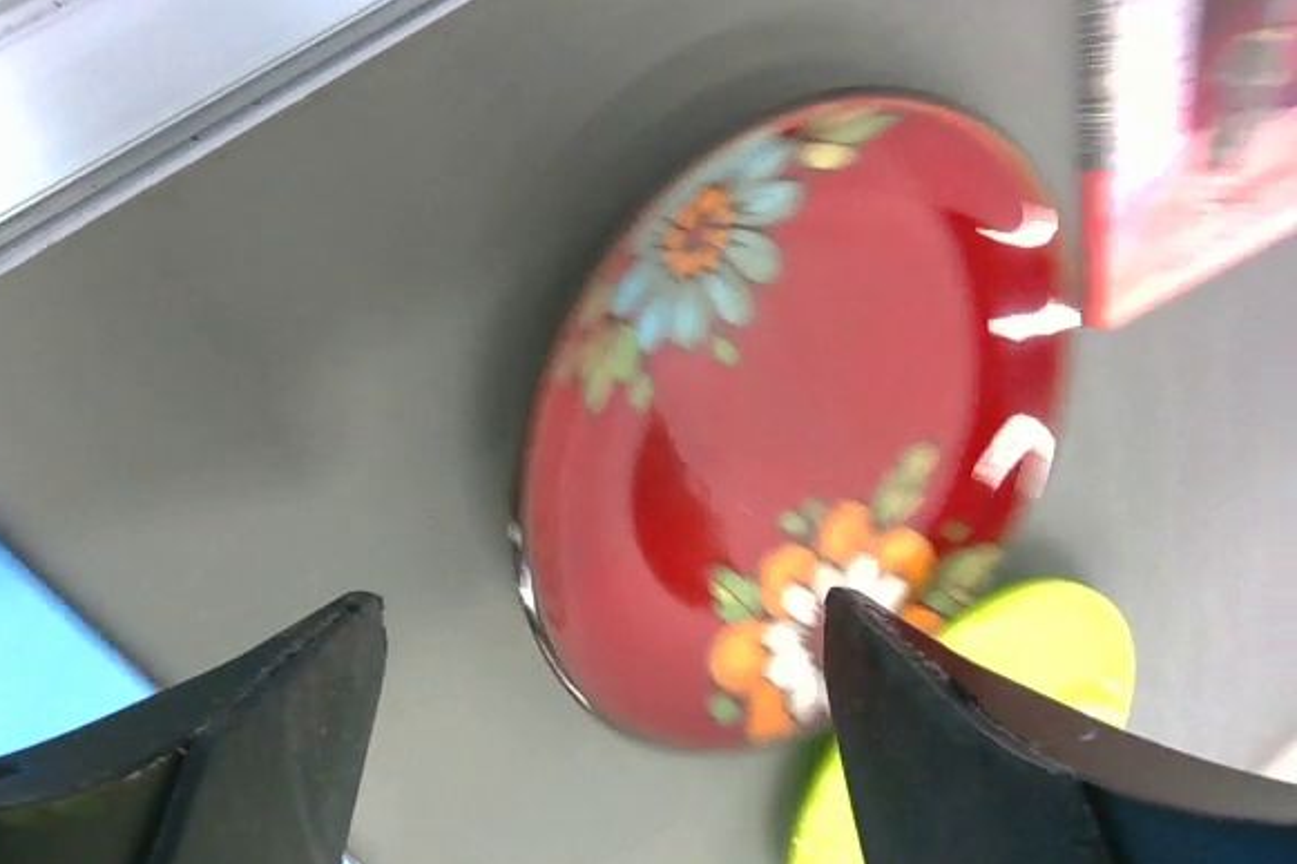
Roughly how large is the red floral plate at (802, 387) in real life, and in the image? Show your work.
True size: about 15.2 cm
Opposite edges: (617, 727), (968, 120)
Size in pixels = sqrt((968 - 617)^2 + (727 - 120)^2) = 701 px
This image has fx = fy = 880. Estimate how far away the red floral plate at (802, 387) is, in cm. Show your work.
Depth = focal length * true size / size in pixels = 880 * 15.2 / 701 = 19.1 cm
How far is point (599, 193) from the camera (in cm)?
17.0
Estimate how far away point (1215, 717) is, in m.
0.41
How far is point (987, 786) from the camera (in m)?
0.08
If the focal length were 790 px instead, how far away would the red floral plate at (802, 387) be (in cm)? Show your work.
Depth = focal length * true size / size in pixels = 790 * 15.2 / 701 = 17.1 cm
